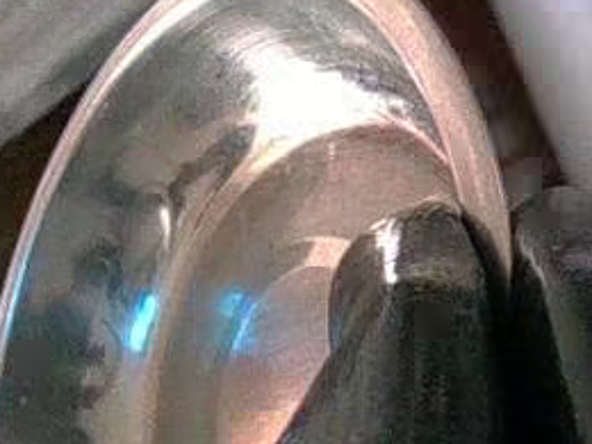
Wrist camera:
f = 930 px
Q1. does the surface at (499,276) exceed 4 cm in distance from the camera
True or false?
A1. true

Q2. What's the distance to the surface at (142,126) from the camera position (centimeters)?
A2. approximately 18.8 cm

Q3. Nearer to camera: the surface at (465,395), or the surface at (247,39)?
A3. the surface at (465,395)

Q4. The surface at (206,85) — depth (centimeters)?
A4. approximately 17.9 cm

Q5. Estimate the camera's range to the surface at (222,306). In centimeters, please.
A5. approximately 19.0 cm

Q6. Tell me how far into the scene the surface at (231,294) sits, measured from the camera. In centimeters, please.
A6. approximately 18.9 cm

